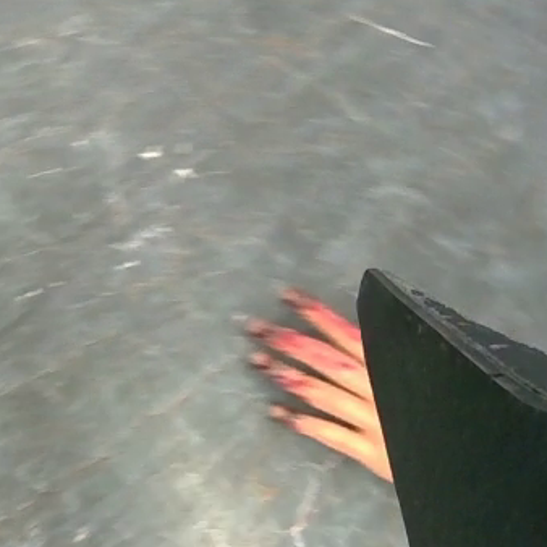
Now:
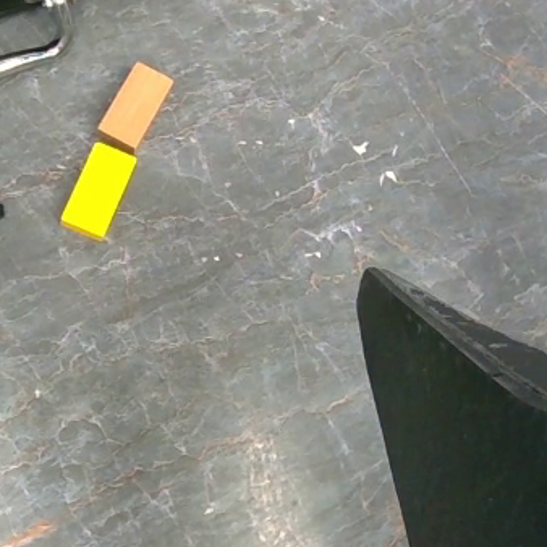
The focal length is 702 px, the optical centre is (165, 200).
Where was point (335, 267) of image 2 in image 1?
[151, 272]
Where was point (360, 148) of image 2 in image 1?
[151, 153]
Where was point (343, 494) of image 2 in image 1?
[203, 481]
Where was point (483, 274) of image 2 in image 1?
[286, 243]
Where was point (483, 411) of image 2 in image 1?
on the gripper
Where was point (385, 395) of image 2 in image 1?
on the gripper
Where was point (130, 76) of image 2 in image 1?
out of view
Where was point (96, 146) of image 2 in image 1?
out of view
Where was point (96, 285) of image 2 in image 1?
out of view
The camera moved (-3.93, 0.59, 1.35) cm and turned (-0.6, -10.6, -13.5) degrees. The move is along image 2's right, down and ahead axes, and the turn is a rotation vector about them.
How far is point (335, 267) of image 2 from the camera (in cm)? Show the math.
Same point in image 1: (151, 272)
Lens distortion: small
With the camera's turn undone = (151, 272) rotated by (0.6, 10.6, 13.5) degrees = (265, 275)
Shift in x = 265 − 335 = -70 px
Pixels from centre = 265 − 165 = 100 px
Depth = (focal length × move right − pixels from centre × move ahead) / shift = (702 × (-3.93) − 100 × 1.35) / (-70) = (-2758.86 − 135) / (-70) = -2893.86 / (-70) = 41.3 cm
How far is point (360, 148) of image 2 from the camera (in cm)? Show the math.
Same point in image 1: (151, 153)
Lens distortion: small
With the camera's turn undone = (151, 153) rotated by (0.6, 10.6, 13.5) degrees = (293, 158)
Shift in x = 293 − 360 = -67 px
Pixels from centre = 293 − 165 = 128 px
Depth = (focal length × move right − pixels from centre × move ahead) / shift = (702 × (-3.93) − 128 × 1.35) / (-67) = (-2758.86 − 172.8) / (-67) = -2931.66 / (-67) = 43.8 cm
